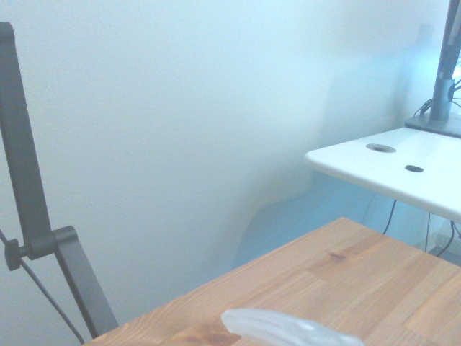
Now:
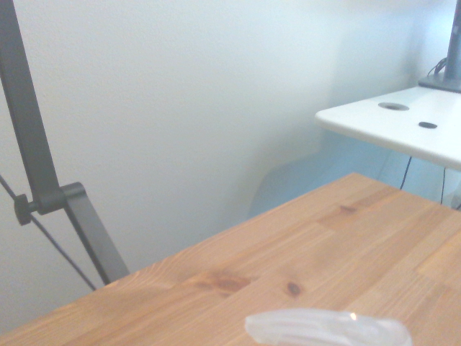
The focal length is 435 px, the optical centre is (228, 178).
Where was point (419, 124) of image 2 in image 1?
[405, 167]
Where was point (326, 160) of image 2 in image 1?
[315, 197]
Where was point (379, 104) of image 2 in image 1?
[367, 146]
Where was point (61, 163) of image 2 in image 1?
[51, 203]
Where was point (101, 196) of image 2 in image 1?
[90, 234]
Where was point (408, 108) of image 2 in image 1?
[394, 150]
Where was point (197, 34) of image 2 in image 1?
[192, 77]
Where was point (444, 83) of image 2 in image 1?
[429, 124]
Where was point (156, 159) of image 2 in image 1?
[147, 197]
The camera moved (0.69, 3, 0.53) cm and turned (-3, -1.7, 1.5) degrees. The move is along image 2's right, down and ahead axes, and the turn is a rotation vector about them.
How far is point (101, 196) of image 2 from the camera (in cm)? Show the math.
Match in image 1: (90, 234)
Lens distortion: small
Corrected for the turn = (90, 234) rotated by (3, 1.7, -1.5) degrees = (106, 214)
Parallax in y = 214 - 196 = 18 px
Pixels from centre = 214 - 178 = 36 px
Depth = (focal length * move down - pixels from centre * move ahead) / parallax = (435 * 3 - 36 * 0.53) / 18 = (1305 - 19.08) / 18 = 1285.92 / 18 = 71.4 cm
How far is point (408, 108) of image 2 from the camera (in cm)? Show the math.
Match in image 1: (394, 150)
Lens distortion: small
Corrected for the turn = (394, 150) rotated by (3, 1.7, -1.5) degrees = (409, 122)
Parallax in y = 122 - 108 = 14 px
Pixels from centre = 122 - 178 = -56 px
Depth = (focal length * move down - pixels from centre * move ahead) / parallax = (435 * 3 - (-56) * 0.53) / 14 = (1305 - (-29.68)) / 14 = 1334.68 / 14 = 95.3 cm
